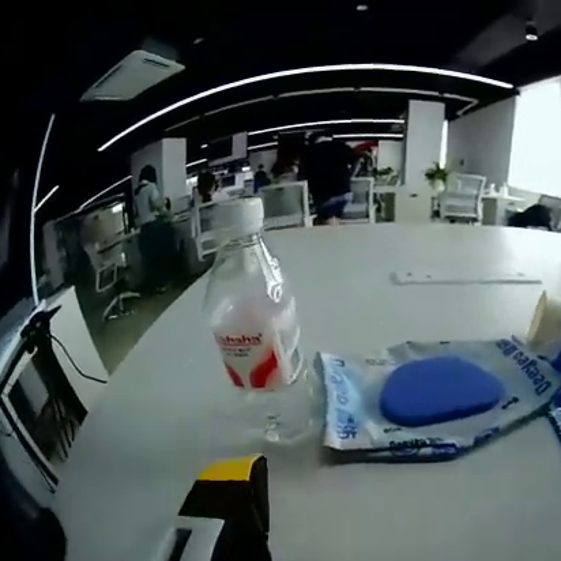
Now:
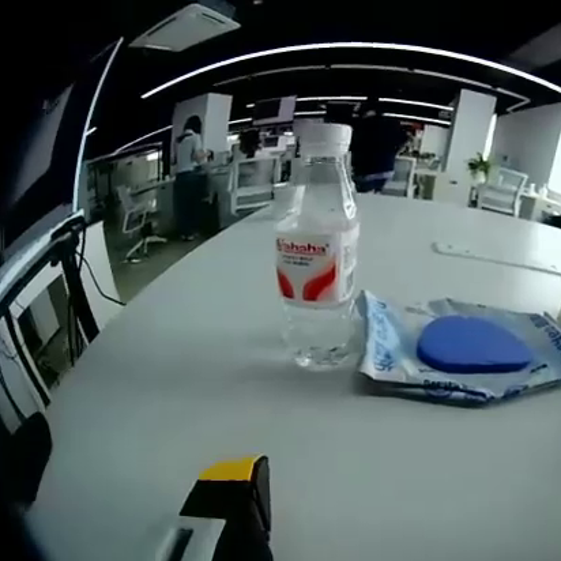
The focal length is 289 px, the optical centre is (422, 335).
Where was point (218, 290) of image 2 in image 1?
[185, 363]
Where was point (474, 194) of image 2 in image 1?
[436, 203]
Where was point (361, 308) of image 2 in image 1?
[318, 372]
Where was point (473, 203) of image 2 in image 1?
[435, 213]
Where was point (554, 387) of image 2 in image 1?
[528, 420]
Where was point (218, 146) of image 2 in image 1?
[179, 191]
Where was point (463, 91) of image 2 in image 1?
[411, 102]
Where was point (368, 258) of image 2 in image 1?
[327, 303]
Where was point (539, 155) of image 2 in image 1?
[495, 154]
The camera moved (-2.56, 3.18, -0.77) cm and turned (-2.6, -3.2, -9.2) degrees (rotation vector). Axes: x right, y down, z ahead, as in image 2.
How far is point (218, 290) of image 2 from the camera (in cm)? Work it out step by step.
In image 1: (185, 363)
Lens distortion: too large to triangulate
Depth ≈ 28.9 cm
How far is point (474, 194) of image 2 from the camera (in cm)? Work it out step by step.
In image 1: (436, 203)
Lens distortion: too large to triangulate
Depth ≈ 296.5 cm
